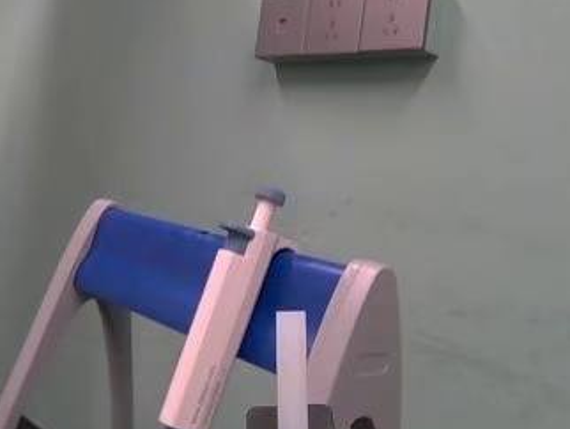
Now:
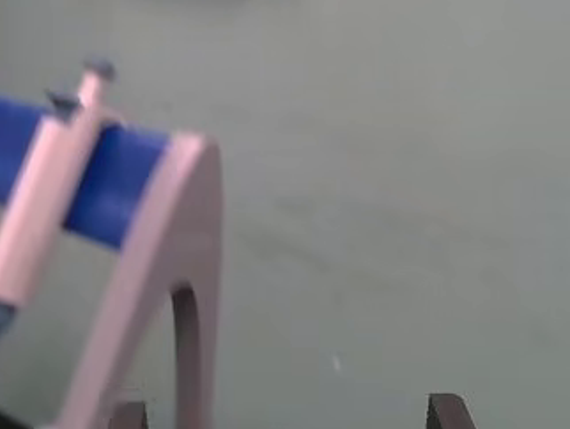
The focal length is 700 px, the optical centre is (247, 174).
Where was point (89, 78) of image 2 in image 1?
[261, 208]
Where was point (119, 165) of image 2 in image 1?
[293, 291]
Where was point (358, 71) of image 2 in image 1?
[532, 169]
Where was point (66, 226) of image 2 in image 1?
[243, 353]
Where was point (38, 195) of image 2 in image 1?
[215, 325]
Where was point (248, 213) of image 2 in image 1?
[423, 322]
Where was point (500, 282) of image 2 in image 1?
out of view
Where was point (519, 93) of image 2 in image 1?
out of view
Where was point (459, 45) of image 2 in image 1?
out of view
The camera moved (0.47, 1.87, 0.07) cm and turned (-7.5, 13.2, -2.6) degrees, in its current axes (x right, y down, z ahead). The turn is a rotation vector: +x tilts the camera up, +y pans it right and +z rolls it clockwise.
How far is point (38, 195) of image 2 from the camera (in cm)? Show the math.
Match in image 1: (215, 325)
Lens distortion: small
With the camera's turn undone = (215, 325) rotated by (7.5, -13.2, 2.6) degrees = (46, 229)
Shift in y = 229 - 195 = 34 px
Pixels from centre = 229 - 174 = 55 px
Depth = (focal length × move down - pixels from centre × move ahead) / shift = (700 × 1.87 - 55 × 0.07) / 34 = (1309 - 3.85) / 34 = 1305.15 / 34 = 38.4 cm
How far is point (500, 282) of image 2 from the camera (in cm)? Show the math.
Match in image 1: out of view, so can't triangulate
Estimated depth ≈ 65.9 cm
